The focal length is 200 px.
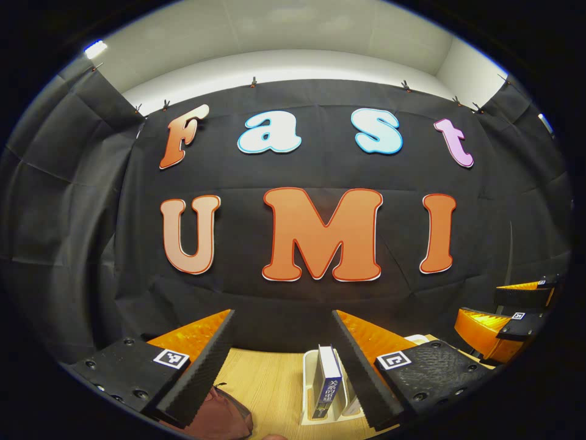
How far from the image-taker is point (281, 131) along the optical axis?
64.8cm

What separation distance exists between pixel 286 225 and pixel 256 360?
0.61m

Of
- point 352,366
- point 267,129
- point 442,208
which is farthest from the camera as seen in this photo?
point 267,129

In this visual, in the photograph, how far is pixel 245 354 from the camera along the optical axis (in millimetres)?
601

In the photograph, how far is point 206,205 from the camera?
0.63m

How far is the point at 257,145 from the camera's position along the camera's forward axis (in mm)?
647

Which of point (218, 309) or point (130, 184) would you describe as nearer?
point (218, 309)

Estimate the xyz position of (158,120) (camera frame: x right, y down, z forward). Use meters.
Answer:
(-0.719, -0.628, 0.742)

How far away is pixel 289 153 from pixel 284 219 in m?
0.26

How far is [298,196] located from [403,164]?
40.2cm

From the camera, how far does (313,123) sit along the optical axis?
644 mm

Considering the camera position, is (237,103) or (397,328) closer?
(397,328)

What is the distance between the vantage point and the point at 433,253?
545 millimetres

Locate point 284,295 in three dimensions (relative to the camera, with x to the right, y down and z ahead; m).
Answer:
(-0.026, 0.275, 0.585)

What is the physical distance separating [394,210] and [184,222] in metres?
0.75

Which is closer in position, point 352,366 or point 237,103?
point 352,366

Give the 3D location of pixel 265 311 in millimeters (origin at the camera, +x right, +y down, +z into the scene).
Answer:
(-88, 353, 590)

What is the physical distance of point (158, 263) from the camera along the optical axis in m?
0.68

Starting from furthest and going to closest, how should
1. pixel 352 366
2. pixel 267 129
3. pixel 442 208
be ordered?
pixel 267 129 > pixel 442 208 > pixel 352 366

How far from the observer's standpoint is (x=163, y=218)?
0.68 metres

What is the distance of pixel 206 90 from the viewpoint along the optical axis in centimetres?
76.8

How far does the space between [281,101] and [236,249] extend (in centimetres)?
69.1

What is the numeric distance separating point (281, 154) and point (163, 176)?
529 mm
